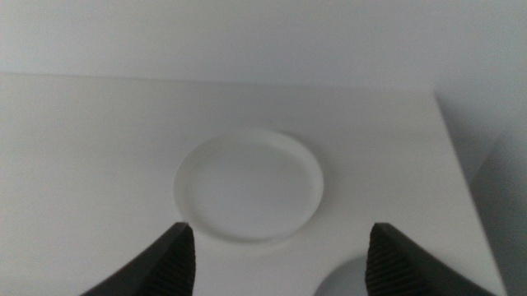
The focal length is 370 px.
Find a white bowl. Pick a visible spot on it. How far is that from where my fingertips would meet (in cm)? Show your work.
Where the fingertips would meet: pixel (281, 250), depth ≈ 11.9 cm
White bowl: pixel (249, 182), depth ≈ 47.4 cm
Forward = object depth - fingertip depth = 47.4 - 11.9 = 35.5 cm
Right of the fingertips ≈ -1.8 cm
Down from the fingertips ≈ 1.0 cm
Total distance = √(forward² + right² + down²) = √(35.5² + (-1.8)² + 1.0²) = 35.6 cm
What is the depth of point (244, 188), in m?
0.47
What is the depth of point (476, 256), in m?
0.39
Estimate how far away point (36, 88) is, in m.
0.64
